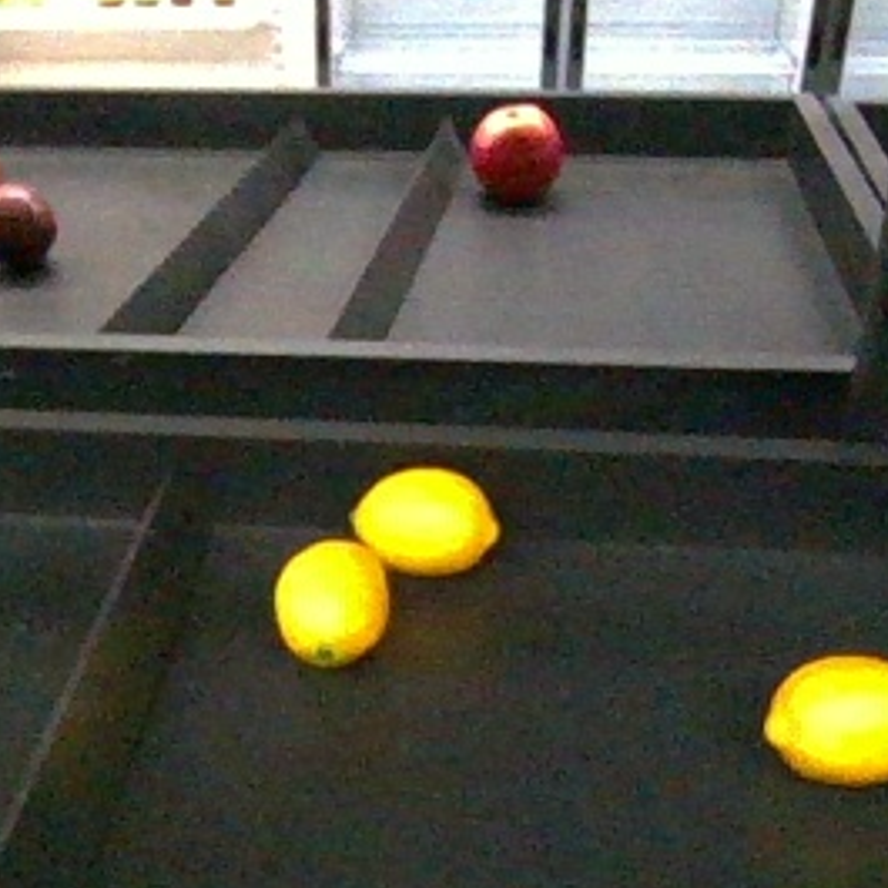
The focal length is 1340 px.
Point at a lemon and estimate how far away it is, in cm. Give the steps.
Position in the image: (856, 718)
Endpoints: (832, 782), (874, 658)
Span in the image = sqrt((874 - 832)^2 + (782 - 658)^2) = 131 px
Real span: about 7.0 cm
Depth = focal length * real span / span in the image = 1340 * 7.0 / 131 = 71.6 cm
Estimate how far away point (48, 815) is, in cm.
64.0
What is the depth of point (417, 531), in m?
0.858
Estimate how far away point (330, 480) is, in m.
0.917
